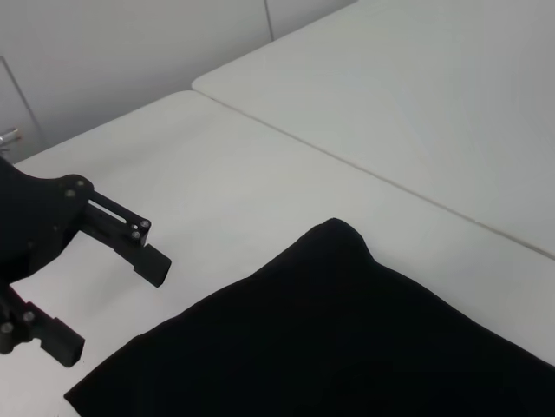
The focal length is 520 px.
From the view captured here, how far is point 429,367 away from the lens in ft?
1.08

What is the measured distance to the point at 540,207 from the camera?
0.43 m

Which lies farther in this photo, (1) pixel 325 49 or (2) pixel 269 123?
(1) pixel 325 49

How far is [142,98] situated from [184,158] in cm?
24.8

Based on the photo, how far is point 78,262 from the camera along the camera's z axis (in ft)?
1.58

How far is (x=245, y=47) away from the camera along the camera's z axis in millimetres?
863

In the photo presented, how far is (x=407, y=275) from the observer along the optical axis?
1.293 ft

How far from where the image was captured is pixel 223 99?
0.72 meters

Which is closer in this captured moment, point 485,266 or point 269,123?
point 485,266

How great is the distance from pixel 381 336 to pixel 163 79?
1.942ft

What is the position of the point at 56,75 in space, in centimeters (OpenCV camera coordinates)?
(-30.8, -18.4, 72.3)

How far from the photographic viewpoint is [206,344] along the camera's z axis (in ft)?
1.21

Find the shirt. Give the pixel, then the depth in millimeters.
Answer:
[347, 340], 356 millimeters

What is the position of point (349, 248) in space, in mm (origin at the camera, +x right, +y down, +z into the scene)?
(53, 31, 419)

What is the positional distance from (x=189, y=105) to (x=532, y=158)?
1.437ft

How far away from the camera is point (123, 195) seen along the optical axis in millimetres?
565

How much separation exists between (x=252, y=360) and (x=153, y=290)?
0.12 meters

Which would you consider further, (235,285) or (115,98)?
(115,98)
